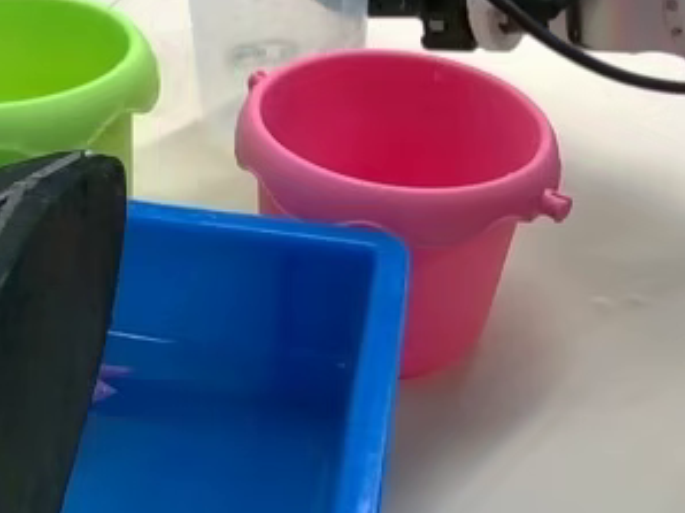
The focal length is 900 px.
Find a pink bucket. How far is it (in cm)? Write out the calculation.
Position in the image: (414, 146)
Edge pixels: (314, 58), (500, 277)
Size in pixels = √((500 − 314)² + (277 − 58)²) = 287 px
Actual size ≈ 11.6 cm
Distance = focal length × actual size ÷ size in pixels = 900 × 11.6 ÷ 287 = 36.4 cm
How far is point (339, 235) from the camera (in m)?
0.291
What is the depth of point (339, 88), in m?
0.372
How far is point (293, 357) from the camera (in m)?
0.309
